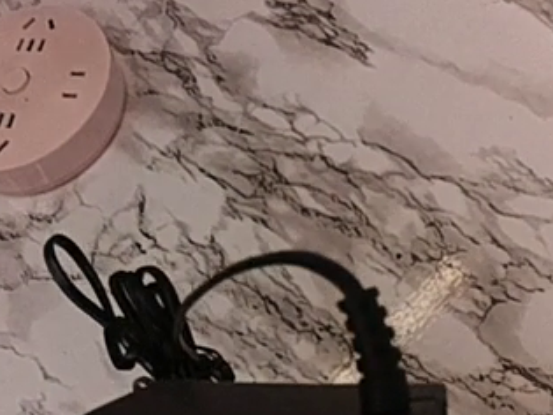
Pixel (16, 55) has a depth from the camera of 285mm.
Pixel (220, 266) has a depth from the camera of 268mm.
Looking at pixel (183, 385) and pixel (25, 393), what sits nearer the lens is pixel (183, 385).
From the look of it, pixel (404, 326) is 255mm from the camera.
The straight-line distance between pixel (281, 343) and pixel (183, 385) is 165mm.
Pixel (25, 393) and pixel (404, 326) sit about 171mm from each other.
